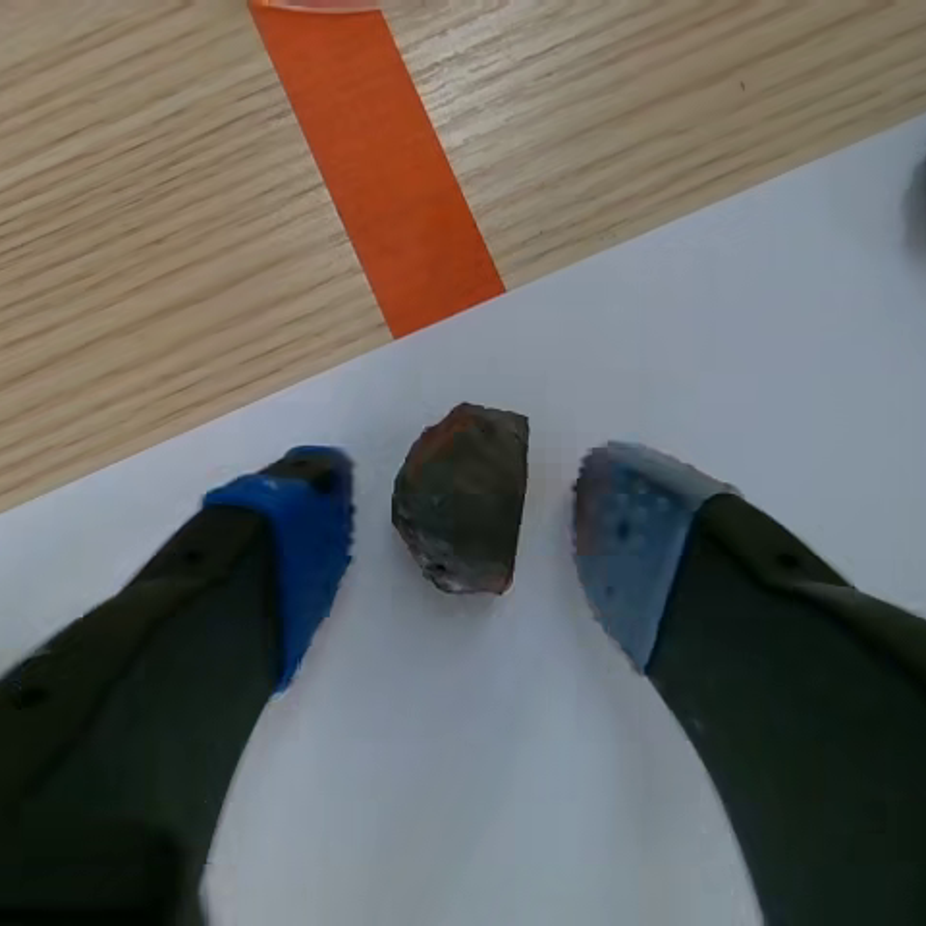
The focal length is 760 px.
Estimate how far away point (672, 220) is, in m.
0.124
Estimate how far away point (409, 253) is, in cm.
12.4
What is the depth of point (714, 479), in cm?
11.1
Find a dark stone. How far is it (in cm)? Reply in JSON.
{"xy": [460, 498], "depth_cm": 11.2}
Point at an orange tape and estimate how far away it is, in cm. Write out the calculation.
Position in the image: (373, 164)
Edges: (320, 171), (430, 124)
Size in the image = √((430 − 320)² + (171 − 124)²) = 120 px
Actual size ≈ 2.0 cm
Distance = focal length × actual size / size in the image = 760 × 2.0 / 120 = 12.7 cm
